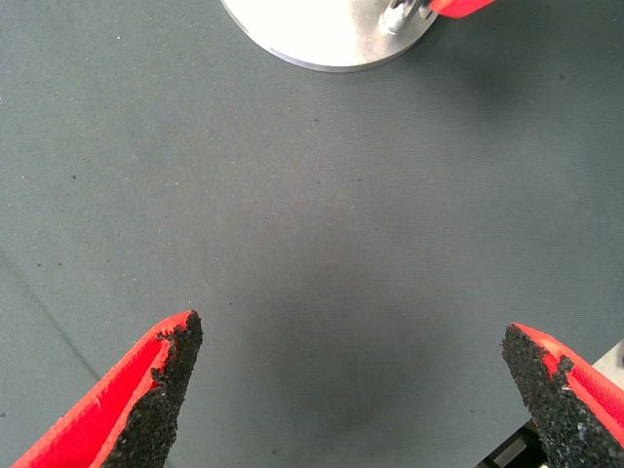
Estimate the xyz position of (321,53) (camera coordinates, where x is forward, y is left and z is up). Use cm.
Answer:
(19.4, -0.2, 9.5)

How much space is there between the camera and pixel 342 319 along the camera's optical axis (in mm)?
200

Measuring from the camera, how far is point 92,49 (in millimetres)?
184

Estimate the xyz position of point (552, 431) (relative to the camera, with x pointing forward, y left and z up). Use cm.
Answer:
(7.7, -4.8, -4.0)

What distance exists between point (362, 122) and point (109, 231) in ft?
0.46

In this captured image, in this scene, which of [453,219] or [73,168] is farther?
[453,219]

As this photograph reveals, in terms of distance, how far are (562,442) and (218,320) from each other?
15.3 centimetres

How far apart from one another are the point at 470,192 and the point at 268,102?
120mm

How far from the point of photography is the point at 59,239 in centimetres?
18.1

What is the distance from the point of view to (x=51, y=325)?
18.0 cm

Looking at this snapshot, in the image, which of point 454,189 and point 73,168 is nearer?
point 73,168

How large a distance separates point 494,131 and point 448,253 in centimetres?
7.5

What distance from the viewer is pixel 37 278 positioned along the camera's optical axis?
0.18 m

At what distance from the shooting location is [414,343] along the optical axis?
0.674ft

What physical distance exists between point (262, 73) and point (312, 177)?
2.35 inches

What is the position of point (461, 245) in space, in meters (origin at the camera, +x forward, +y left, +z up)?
(0.210, -0.079, -0.004)

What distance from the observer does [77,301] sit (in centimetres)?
18.2

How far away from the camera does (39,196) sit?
0.592 ft

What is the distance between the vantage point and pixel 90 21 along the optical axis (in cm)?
18.5

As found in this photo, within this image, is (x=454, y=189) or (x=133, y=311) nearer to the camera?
(x=133, y=311)

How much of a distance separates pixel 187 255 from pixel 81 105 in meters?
0.09
